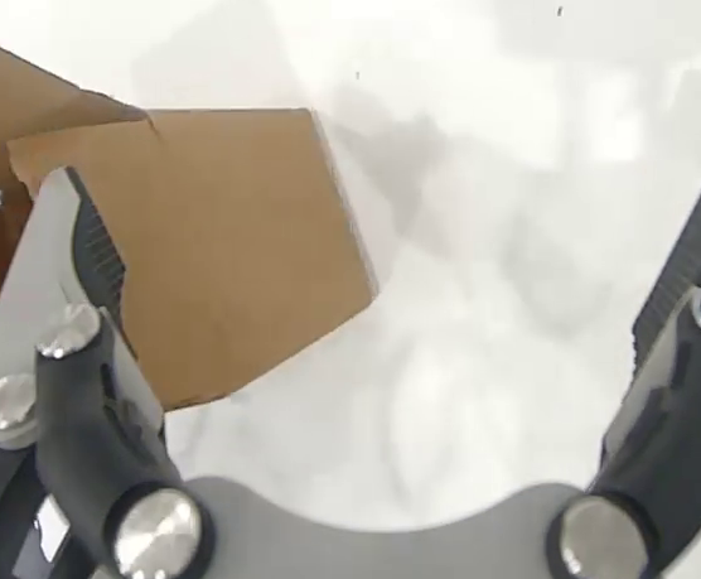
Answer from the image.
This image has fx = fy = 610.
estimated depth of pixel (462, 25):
0.191 meters
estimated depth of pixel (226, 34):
0.234 meters
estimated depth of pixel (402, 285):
0.230 meters
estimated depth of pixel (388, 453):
0.253 meters
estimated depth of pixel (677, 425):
0.073 meters
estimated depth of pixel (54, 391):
0.080 meters
